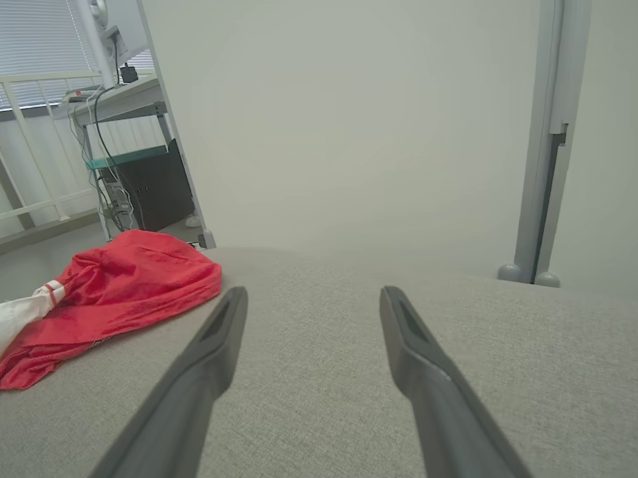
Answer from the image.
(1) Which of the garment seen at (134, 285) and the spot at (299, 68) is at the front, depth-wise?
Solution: the garment seen at (134, 285)
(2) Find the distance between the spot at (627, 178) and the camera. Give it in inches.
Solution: 19.7 inches
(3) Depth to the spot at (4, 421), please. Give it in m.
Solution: 0.268 metres
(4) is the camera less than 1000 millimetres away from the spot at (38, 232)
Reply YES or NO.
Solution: NO
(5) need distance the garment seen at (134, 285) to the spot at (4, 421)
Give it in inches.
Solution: 6.6 inches
